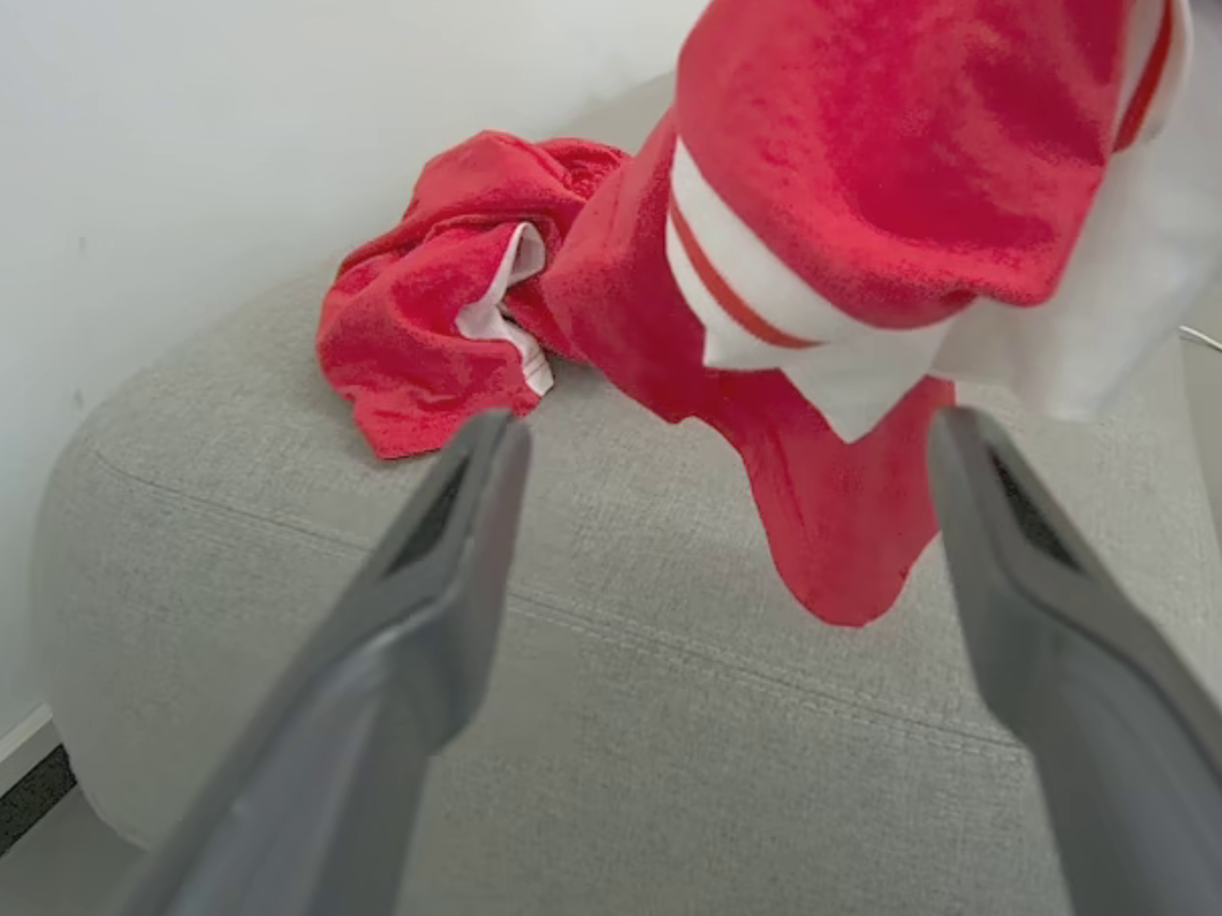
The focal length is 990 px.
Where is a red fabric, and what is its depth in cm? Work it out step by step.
Position in the image: (418, 375)
Opposite edges: (393, 456), (508, 136)
Span in the image = √((508 - 393)² + (456 - 136)²) = 340 px
True span ≈ 15.7 cm
Distance from the camera = focal length · true span / span in the image = 990 · 15.7 / 340 = 45.7 cm
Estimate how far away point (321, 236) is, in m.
0.77
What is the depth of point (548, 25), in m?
1.04
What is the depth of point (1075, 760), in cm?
7.1
